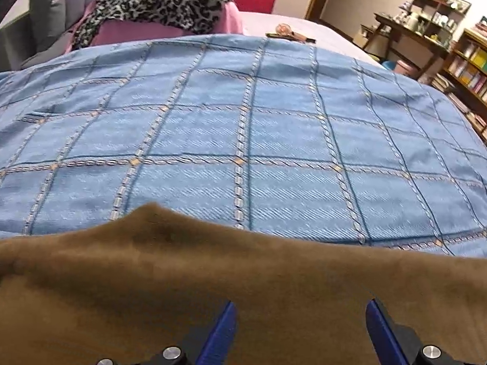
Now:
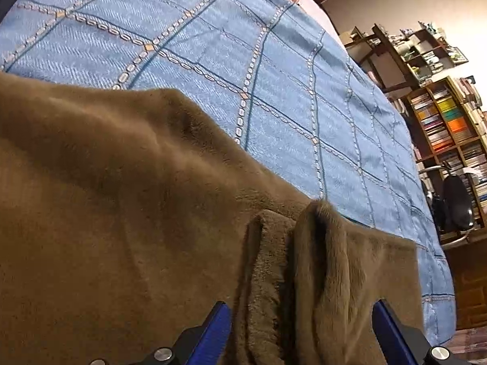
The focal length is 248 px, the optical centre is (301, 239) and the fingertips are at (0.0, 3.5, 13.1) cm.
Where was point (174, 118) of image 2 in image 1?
[153, 231]
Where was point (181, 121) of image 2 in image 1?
[161, 232]
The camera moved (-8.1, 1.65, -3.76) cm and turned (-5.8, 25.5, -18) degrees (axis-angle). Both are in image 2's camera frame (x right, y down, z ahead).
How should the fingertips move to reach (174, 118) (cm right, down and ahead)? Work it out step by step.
Match in image 1: (153, 231)
Lens distortion: noticeable, but triangulation still works here
Corrected for the turn = (153, 231) rotated by (5.8, -25.5, 18) degrees = (-53, 99)
Parallax in x = -53 - 174 = -227 px
Pixels from centre = -53 - 301 = -354 px
Depth = (focal length * move right - pixels from centre * move ahead) / parallax = (248 * (-8.1) - (-354) * (-3.76)) / (-227) = (-2008.8 - 1331.04) / (-227) = -3339.84 / (-227) = 14.7 cm
Right of the camera ~ -9.2 cm
Down from the camera ~ -8.8 cm
Offset = (right, down, depth) - fingertips = (-9.2, -8.8, 14.7) - (0.0, 3.5, 13.1) = (-9.2, -12.3, 1.6) cm
Between the fingers? no
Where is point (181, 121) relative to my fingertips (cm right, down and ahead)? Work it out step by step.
Match in image 1: (161, 232)
Lens distortion: noticeable, but triangulation still works here
Corrected for the turn = (161, 232) rotated by (5.8, -25.5, 18) degrees = (-35, 107)
Parallax in x = -35 - 181 = -216 px
Pixels from centre = -35 - 301 = -336 px
Depth = (focal length * move right - pixels from centre * move ahead) / parallax = (248 * (-8.1) - (-336) * (-3.76)) / (-216) = (-2008.8 - 1263.36) / (-216) = -3272.16 / (-216) = 15.1 cm
Right of the camera ~ -8.8 cm
Down from the camera ~ -8.6 cm
Offset = (right, down, depth) - fingertips = (-8.8, -8.6, 15.1) - (0.0, 3.5, 13.1) = (-8.8, -12.1, 2.0) cm
Between the fingers? no
